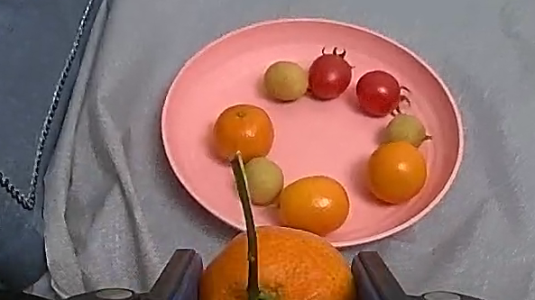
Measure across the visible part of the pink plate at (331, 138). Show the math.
Real size ≈ 20.3 cm
Edge pixels: (164, 102), (461, 156)
Apparent size = √((461 − 164)² + (156 − 102)²) = 302 px
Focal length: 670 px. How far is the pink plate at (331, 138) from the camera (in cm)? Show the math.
Depth = focal length × real size ÷ apparent size = 670 × 20.3 ÷ 302 = 45.0 cm
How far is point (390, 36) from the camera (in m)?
0.549
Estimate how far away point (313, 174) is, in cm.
44.0
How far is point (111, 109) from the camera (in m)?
0.441
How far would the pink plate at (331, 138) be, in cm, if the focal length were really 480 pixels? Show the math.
Depth = focal length × real size ÷ apparent size = 480 × 20.3 ÷ 302 = 32.3 cm
